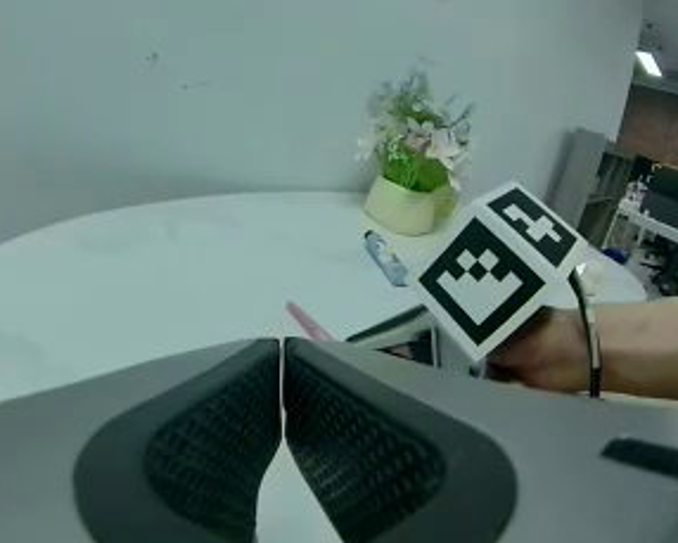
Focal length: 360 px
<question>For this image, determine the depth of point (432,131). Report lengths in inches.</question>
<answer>That's 22.8in.</answer>
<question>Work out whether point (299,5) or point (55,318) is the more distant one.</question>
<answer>Point (299,5) is the farther one.</answer>
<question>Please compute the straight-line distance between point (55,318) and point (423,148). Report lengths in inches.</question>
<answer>Just about 21.9in.</answer>
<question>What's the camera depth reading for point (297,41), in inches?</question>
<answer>Close to 21.0in.</answer>
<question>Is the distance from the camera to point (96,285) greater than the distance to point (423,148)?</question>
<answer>No.</answer>
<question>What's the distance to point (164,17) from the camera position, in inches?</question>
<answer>Maybe 15.5in.</answer>
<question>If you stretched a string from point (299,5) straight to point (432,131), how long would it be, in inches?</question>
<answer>Straight line: 12.6in.</answer>
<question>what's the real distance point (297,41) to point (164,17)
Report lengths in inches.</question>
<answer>About 9.3in.</answer>
